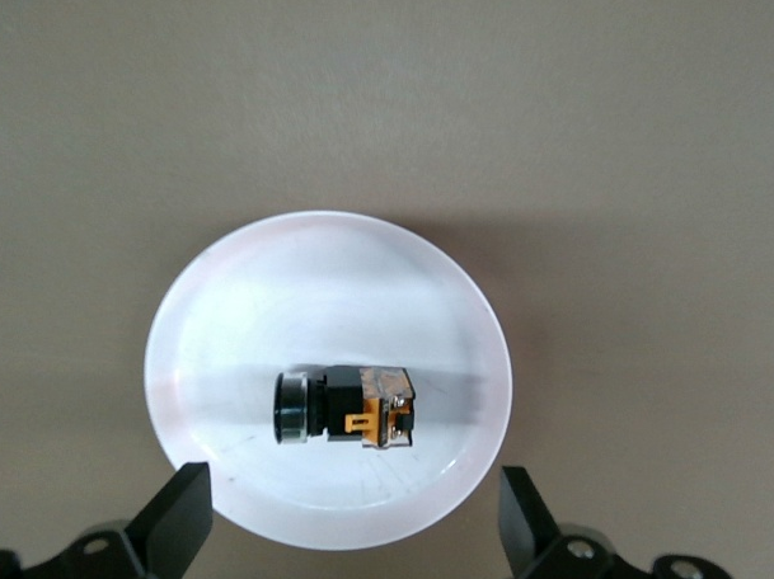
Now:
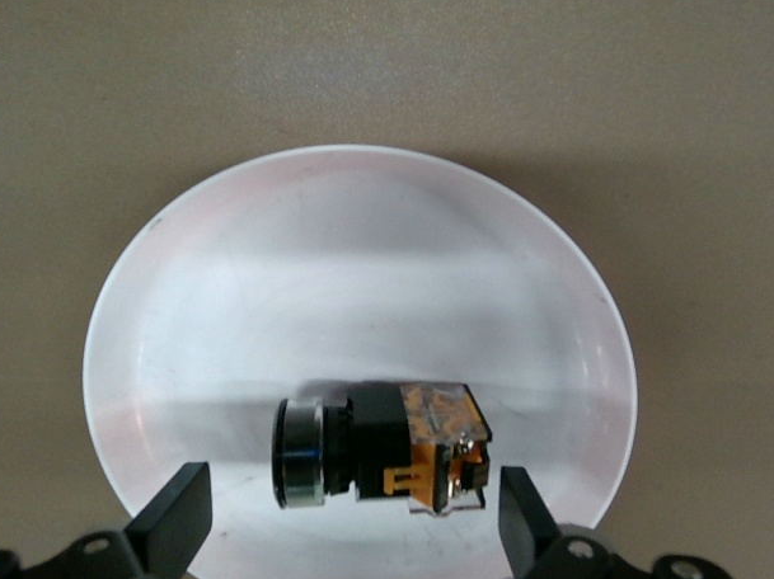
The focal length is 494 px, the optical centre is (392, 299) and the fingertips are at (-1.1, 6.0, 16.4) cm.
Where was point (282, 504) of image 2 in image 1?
[279, 440]
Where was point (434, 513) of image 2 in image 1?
[378, 447]
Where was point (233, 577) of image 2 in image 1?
[238, 508]
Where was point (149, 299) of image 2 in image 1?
[191, 306]
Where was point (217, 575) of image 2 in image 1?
[227, 507]
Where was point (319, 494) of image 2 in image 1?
[303, 434]
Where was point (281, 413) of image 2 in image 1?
[279, 381]
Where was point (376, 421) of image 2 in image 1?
[342, 385]
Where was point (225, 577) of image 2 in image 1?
[232, 508]
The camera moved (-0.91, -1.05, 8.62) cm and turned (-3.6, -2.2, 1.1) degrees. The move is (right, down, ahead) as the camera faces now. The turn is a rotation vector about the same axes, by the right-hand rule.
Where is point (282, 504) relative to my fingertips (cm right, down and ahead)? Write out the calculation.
Match in image 1: (279, 440)
Lens distortion: small
Corrected for the turn = (279, 440) rotated by (3.6, 2.2, -1.1) degrees = (303, 408)
Shift in y = 408 - 504 = -96 px
Pixels from centre = 408 - 299 = 109 px
Depth = (focal length * move down - pixels from centre * move ahead) / shift = (494 * (-1.05) - 109 * 8.62) / (-96) = (-518.7 - 939.58) / (-96) = -1458.28 / (-96) = 15.2 cm
Right of the camera = (x - centre x) * depth / focal length = (282 - 392) * 15.2 / 494 = -3.4 cm
Down from the camera = (y - centre y) * depth / focal length = (504 - 299) * 15.2 / 494 = 6.3 cm
Offset = (right, down, depth) - fingertips = (-3.4, 6.3, 15.2) - (-1.1, 6.0, 16.4) = (-2.3, 0.3, -1.2) cm
Between the fingers? maybe
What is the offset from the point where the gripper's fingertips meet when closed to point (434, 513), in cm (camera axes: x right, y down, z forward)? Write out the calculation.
Match in image 1: (378, 447)
Lens distortion: small
Corrected for the turn = (378, 447) rotated by (3.6, 2.2, -1.1) degrees = (400, 414)
Shift in y = 414 - 513 = -99 px
Pixels from centre = 414 - 299 = 115 px
Depth = (focal length * move down - pixels from centre * move ahead) / shift = (494 * (-1.05) - 115 * 8.62) / (-99) = (-518.7 - 991.3) / (-99) = -1510 / (-99) = 15.3 cm
Right of the camera = (x - centre x) * depth / focal length = (434 - 392) * 15.3 / 494 = 1.3 cm
Down from the camera = (y - centre y) * depth / focal length = (513 - 299) * 15.3 / 494 = 6.6 cm
Offset = (right, down, depth) - fingertips = (1.3, 6.6, 15.3) - (-1.1, 6.0, 16.4) = (2.4, 0.6, -1.1) cm
Between the fingers? maybe
